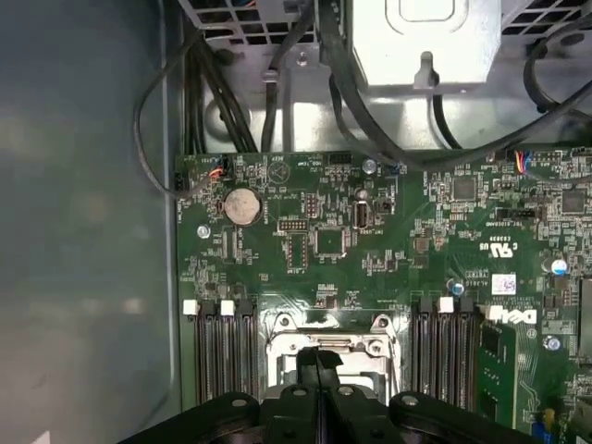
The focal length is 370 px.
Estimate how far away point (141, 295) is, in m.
0.177
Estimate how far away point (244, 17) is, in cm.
18.0
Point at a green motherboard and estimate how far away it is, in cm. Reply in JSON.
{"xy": [445, 281], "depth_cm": 20.4}
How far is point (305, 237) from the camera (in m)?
0.208
